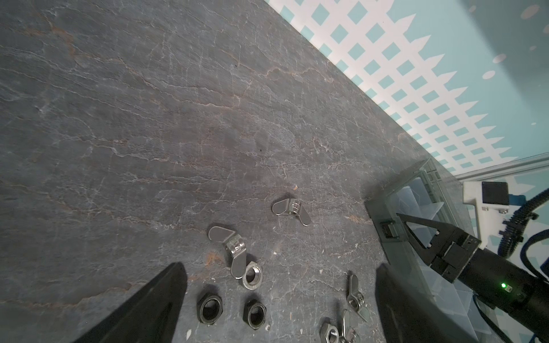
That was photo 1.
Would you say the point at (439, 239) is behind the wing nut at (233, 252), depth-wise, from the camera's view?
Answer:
Yes.
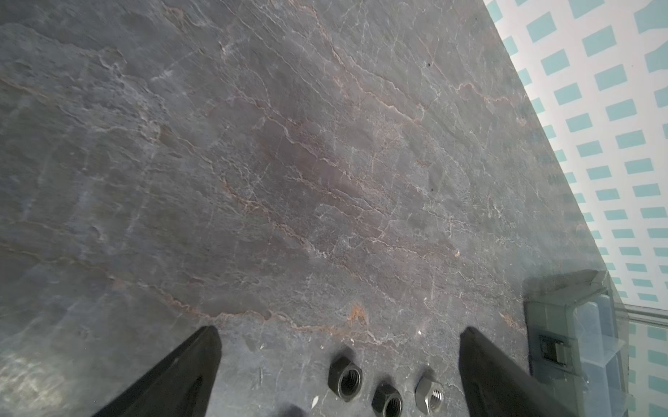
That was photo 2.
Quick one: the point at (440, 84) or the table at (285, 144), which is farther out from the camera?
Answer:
The point at (440, 84).
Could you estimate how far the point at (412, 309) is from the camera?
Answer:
Approximately 0.219m.
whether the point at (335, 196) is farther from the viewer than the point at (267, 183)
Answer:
Yes.
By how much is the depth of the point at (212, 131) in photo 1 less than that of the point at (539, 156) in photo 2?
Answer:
0.167m.
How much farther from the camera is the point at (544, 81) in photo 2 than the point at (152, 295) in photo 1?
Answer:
0.337m.
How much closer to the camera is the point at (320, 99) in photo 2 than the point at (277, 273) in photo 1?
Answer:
0.044m.
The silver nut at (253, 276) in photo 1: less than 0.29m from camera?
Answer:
Yes.
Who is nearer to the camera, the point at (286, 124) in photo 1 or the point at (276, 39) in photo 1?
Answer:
The point at (286, 124) in photo 1.
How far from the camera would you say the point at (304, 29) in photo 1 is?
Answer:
Approximately 0.449m.
